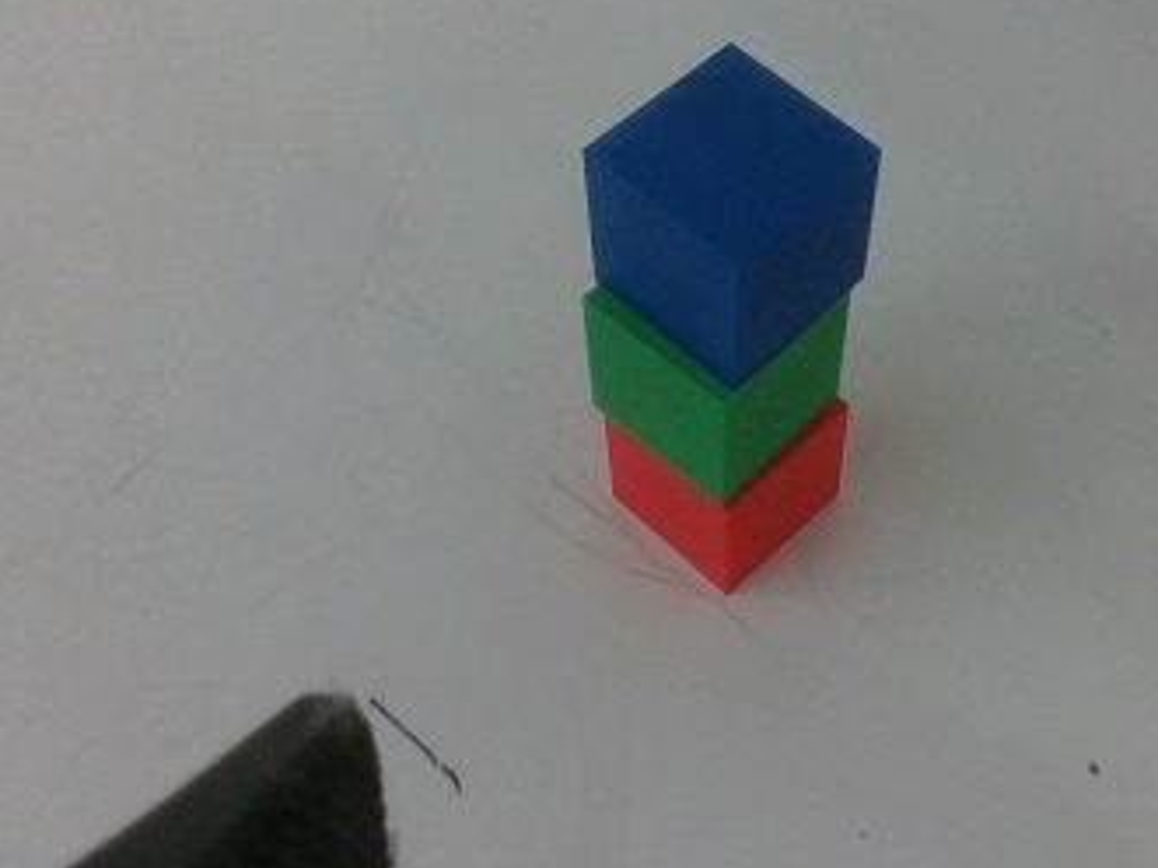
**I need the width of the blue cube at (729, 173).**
about 6.9cm

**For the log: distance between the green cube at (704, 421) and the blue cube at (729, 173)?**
about 7.3cm

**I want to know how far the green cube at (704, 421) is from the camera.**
about 40.8cm

